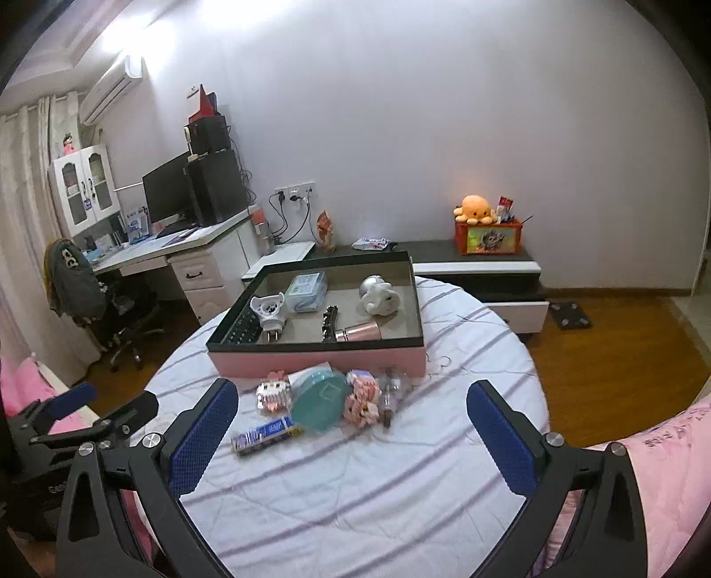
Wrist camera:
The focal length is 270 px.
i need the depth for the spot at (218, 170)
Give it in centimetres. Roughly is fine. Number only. 117
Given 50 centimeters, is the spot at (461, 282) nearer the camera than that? No.
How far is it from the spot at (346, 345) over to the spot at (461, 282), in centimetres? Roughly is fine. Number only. 101
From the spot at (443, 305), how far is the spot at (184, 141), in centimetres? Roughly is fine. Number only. 187
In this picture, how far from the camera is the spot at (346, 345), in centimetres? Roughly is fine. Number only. 30
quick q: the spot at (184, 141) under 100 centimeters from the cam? No.
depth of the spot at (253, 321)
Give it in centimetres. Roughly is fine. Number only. 42
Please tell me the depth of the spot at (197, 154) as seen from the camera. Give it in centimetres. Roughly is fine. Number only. 108
